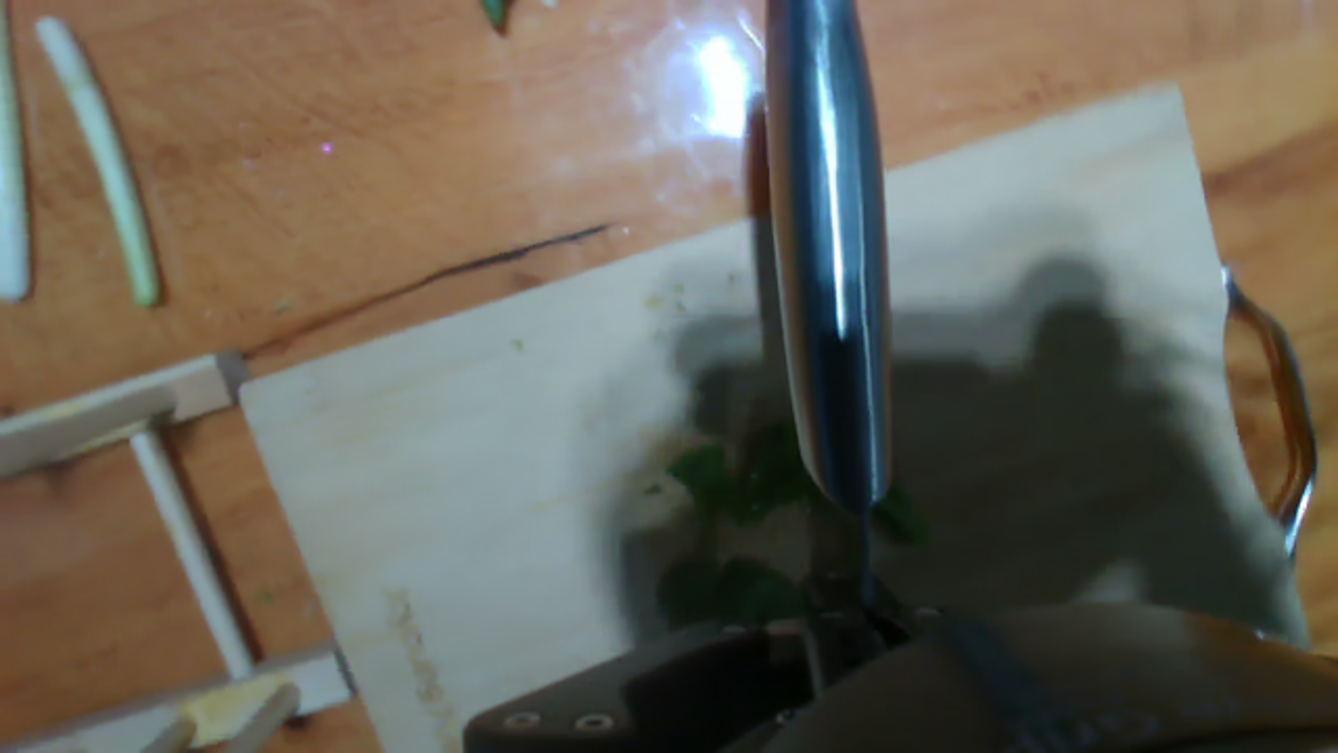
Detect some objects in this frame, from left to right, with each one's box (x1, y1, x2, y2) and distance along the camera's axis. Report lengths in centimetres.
1. wooden cutting board: [243, 90, 1305, 753], 33.7 cm
2. chopped green leaf: [667, 443, 738, 515], 33.3 cm
3. chopped green leaf: [744, 423, 822, 517], 33.3 cm
4. chopped green leaf: [872, 485, 928, 546], 33.3 cm

